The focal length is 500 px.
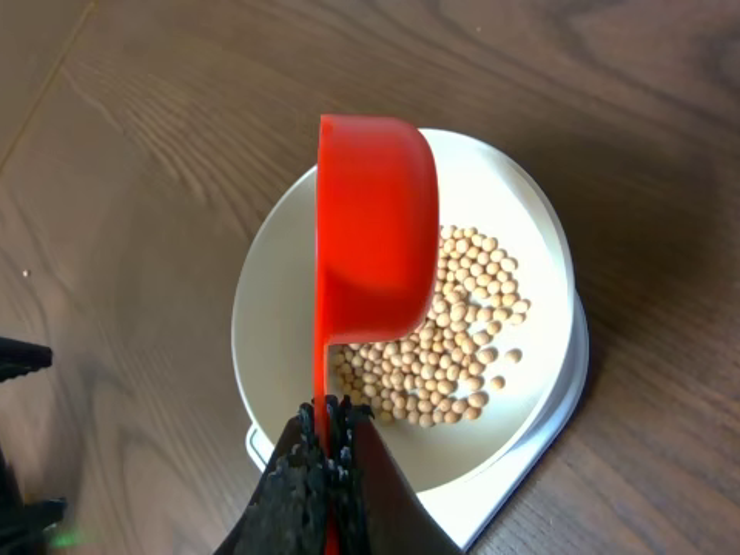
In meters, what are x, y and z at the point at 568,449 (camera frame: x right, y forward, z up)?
(0.100, 0.266, -0.088)

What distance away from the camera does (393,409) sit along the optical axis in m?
0.269

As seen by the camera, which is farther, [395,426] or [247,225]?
[247,225]

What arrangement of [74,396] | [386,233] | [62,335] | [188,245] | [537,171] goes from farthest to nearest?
[62,335]
[74,396]
[188,245]
[537,171]
[386,233]

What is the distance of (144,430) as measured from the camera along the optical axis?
16.65 inches

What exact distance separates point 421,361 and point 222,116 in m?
0.344

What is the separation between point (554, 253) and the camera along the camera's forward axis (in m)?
0.192

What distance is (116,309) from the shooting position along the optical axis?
1.604 ft

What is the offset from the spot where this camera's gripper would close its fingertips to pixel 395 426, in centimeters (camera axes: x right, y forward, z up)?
(2.3, 17.3, -4.4)

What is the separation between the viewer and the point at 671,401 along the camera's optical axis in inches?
9.92

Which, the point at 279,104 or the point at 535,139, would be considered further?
the point at 279,104

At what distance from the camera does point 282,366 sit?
270 mm

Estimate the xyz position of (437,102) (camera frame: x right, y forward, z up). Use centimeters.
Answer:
(4.7, 36.2, 12.5)

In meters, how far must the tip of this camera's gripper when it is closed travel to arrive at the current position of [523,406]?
0.154

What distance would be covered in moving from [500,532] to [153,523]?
0.280 metres

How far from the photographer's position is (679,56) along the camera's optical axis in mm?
292

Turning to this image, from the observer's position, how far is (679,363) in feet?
0.836

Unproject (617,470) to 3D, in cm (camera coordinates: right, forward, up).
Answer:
(11.8, 25.4, -9.3)

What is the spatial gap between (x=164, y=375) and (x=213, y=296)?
8.5 cm

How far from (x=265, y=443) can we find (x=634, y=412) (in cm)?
21.9

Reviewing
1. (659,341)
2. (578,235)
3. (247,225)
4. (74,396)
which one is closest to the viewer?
(659,341)

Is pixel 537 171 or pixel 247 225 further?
pixel 247 225

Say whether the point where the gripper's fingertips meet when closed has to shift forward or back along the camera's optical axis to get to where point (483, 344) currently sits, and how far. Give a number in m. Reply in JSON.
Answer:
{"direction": "forward", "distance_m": 0.162}

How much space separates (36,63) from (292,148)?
57.8cm

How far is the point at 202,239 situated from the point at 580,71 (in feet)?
1.063

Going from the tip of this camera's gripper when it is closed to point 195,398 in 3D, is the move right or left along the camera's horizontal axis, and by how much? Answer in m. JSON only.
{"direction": "left", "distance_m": 0.135}

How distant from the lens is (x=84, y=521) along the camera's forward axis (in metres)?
0.432
